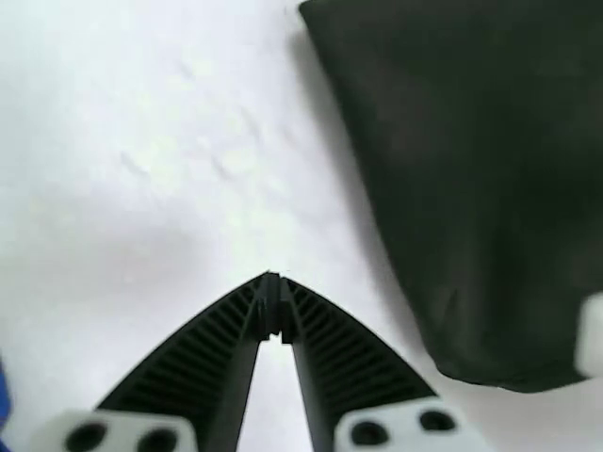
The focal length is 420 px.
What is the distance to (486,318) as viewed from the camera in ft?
0.52

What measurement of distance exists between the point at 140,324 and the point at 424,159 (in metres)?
0.14

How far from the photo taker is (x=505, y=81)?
15.2cm

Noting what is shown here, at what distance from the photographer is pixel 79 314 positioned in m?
0.19

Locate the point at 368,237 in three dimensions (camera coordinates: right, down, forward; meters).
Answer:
(0.027, 0.005, 0.171)

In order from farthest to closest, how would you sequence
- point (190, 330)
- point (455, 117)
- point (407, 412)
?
point (455, 117) > point (190, 330) > point (407, 412)

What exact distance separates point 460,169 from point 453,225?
0.02 metres

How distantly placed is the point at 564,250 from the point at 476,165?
45 millimetres

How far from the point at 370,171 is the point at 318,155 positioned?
0.02 meters

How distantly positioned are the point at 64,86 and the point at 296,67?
0.305ft

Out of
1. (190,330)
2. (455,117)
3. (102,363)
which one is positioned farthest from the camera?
(102,363)

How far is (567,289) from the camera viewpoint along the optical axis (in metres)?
0.16

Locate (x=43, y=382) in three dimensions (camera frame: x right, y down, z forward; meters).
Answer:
(-0.117, 0.071, 0.194)

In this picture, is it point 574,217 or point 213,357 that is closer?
point 213,357

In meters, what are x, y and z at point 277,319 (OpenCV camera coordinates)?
(-0.007, 0.027, 0.122)

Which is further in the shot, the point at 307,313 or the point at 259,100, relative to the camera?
the point at 259,100

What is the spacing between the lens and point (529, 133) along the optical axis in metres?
0.15

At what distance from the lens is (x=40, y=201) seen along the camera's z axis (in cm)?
18.0

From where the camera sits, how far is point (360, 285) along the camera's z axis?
0.17 metres

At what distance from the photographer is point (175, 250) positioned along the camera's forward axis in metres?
0.18

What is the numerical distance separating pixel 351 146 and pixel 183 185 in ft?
0.23

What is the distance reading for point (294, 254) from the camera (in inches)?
6.87

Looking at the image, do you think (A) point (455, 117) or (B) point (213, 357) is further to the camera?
(A) point (455, 117)
